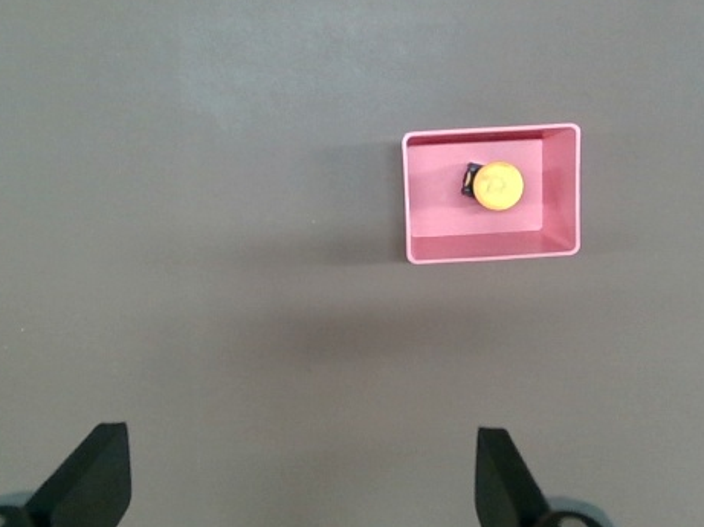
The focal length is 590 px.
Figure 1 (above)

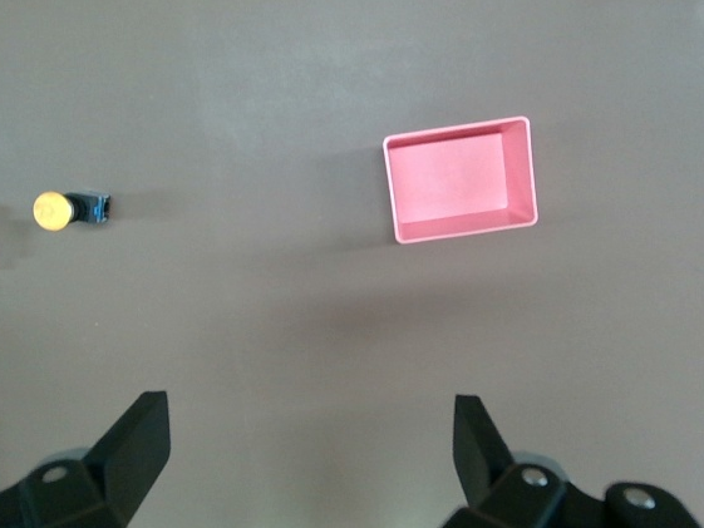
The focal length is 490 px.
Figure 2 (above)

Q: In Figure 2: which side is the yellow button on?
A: left
